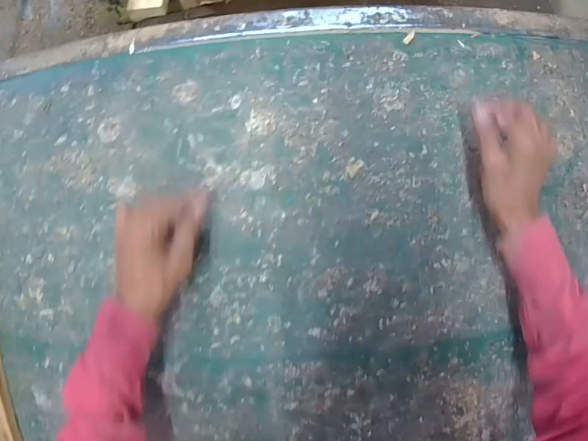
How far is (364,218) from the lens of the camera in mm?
441

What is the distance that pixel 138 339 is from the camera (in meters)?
0.337

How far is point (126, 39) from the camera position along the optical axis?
479mm

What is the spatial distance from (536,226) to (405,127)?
0.633ft

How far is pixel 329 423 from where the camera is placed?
1.352 feet

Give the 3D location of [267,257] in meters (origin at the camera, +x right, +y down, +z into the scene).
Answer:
(-0.030, 0.041, 0.440)

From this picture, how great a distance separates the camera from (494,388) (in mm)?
407

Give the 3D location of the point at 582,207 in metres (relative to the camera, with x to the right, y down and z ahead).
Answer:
(0.374, -0.006, 0.424)

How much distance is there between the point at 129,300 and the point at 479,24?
0.545 meters

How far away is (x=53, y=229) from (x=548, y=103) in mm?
670

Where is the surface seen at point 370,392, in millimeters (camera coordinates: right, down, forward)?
(82, 194, 413)

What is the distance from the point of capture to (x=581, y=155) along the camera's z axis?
0.430m

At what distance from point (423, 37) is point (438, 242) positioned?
26.1 centimetres

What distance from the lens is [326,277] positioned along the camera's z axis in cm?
43.4

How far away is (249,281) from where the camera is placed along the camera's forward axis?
1.432ft

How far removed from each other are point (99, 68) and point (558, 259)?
0.597m

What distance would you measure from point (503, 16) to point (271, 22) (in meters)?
0.331

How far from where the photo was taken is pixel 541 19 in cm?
45.2
